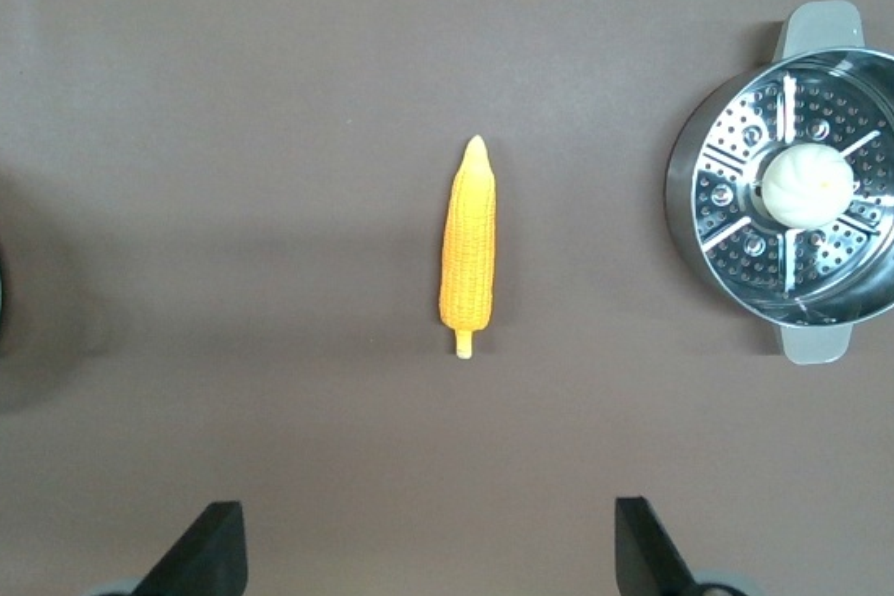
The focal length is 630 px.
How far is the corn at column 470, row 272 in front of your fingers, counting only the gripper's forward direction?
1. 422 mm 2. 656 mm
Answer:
1
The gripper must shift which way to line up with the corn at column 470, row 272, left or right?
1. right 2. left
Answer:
1
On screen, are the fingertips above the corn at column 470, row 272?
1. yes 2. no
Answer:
2
